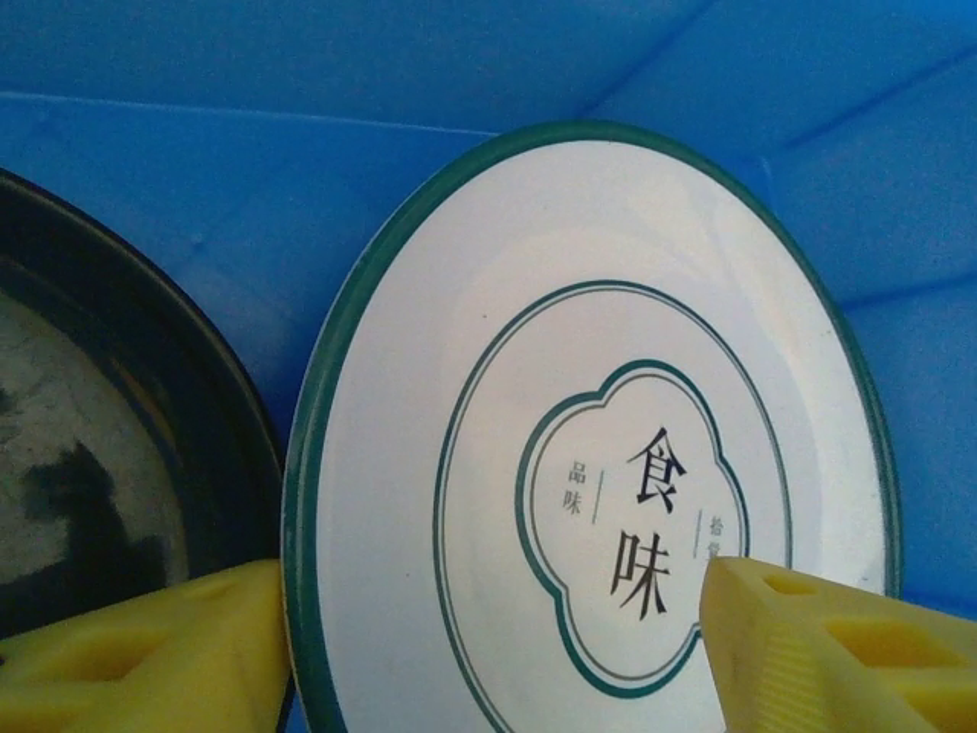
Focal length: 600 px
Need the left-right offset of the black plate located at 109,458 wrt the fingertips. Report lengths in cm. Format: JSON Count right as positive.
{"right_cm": -6.7}
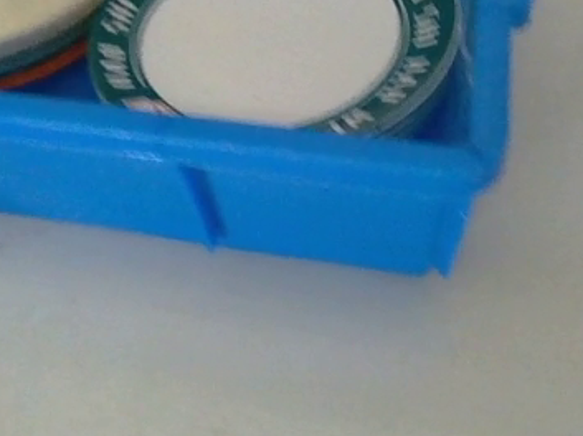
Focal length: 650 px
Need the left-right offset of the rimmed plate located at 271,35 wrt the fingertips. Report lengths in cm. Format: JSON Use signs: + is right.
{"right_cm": -1.8}
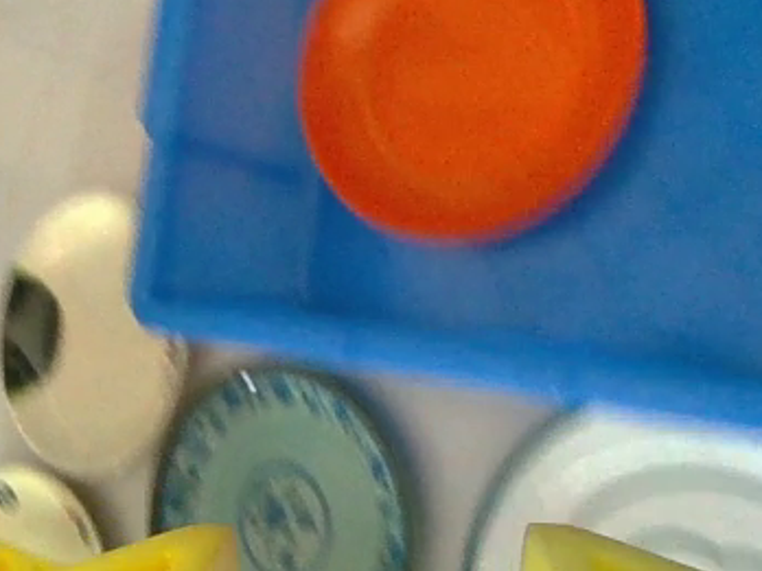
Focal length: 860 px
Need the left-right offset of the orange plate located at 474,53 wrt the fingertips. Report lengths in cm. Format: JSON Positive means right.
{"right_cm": 4.0}
